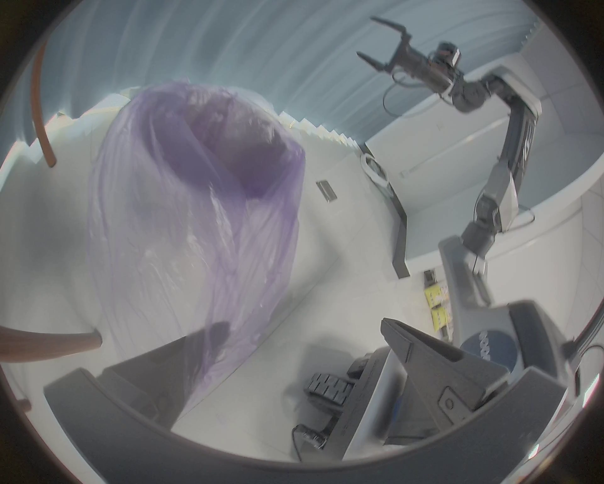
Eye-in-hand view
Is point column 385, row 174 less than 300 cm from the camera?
Yes.
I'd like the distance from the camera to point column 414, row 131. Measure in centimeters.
138.0 cm.
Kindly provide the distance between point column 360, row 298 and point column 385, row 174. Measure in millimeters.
1638 mm.
